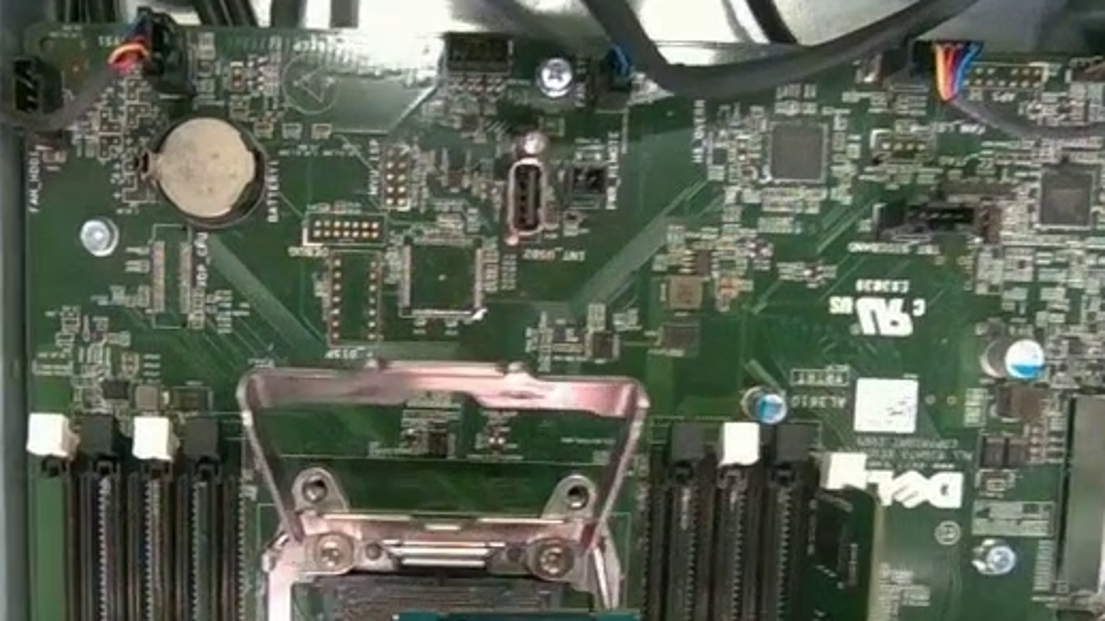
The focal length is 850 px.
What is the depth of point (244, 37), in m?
0.175
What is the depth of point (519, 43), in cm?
17.6
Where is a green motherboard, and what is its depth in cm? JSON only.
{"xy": [833, 272], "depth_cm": 18.0}
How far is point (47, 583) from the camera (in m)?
0.183
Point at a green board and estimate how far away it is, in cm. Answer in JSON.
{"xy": [722, 250], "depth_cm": 18.0}
